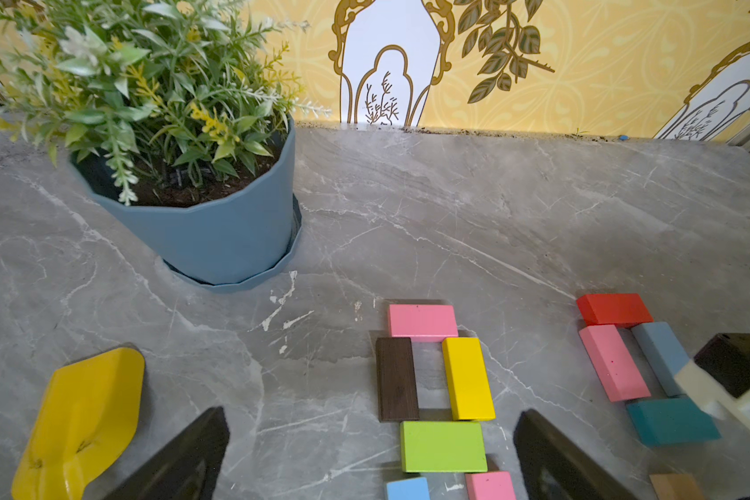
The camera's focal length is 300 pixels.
Ignoring sideways offset, the yellow scoop toy is ahead of the fingertips along the gripper's axis by 65 mm.
Straight-line range from the fingertips to the blue block near (671, 421): 296 mm.
In the tool frame, the green block near (441, 447) is offset from the fingertips by 55 mm to the right, 125 mm down and 71 mm forward.
The left/right gap between the gripper fingers and the yellow scoop toy measures 181 mm to the left.
To center on the red block near (621, 310), the arm must translate right.
